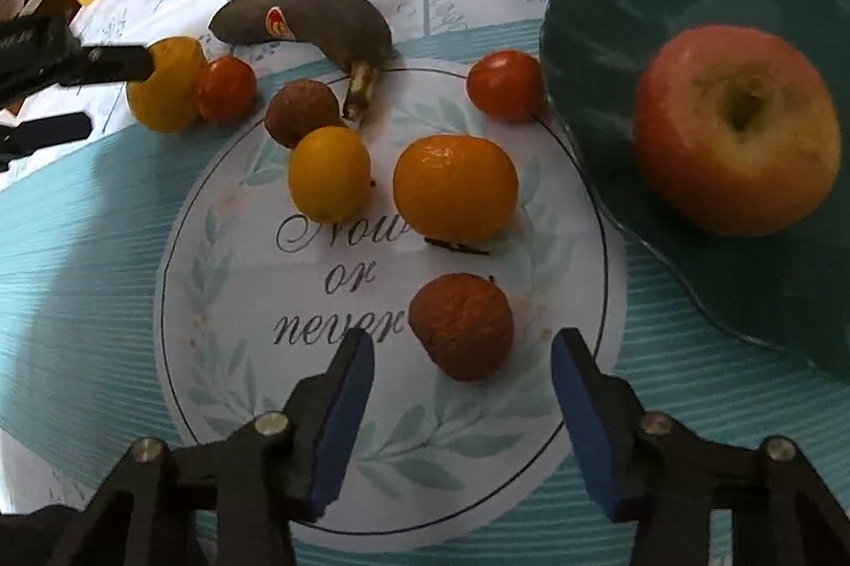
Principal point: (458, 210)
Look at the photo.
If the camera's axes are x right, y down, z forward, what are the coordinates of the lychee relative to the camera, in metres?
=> 0.000, 0.028, 0.117
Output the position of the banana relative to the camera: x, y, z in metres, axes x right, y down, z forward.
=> -0.078, -0.099, 0.193
